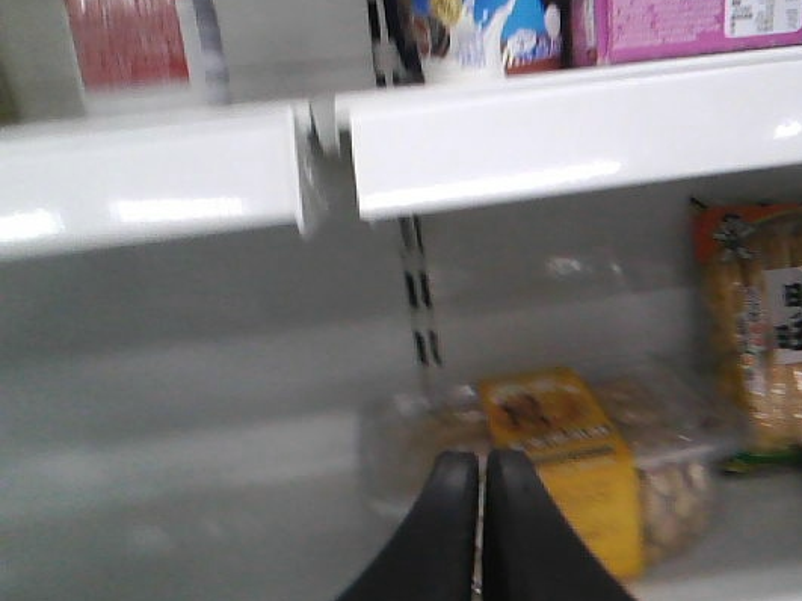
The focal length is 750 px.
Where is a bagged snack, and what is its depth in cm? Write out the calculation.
Pixel: (793, 351)
Edges: (778, 204), (801, 446)
Apparent size = sqrt((801 - 778)^2 + (446 - 204)^2) = 243 px
True size ≈ 18.0 cm
Distance = focal length * true size / apparent size = 750 * 18.0 / 243 = 55.6 cm
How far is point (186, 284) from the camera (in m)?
0.592
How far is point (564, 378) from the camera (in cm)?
52.9
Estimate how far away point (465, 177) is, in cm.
20.6
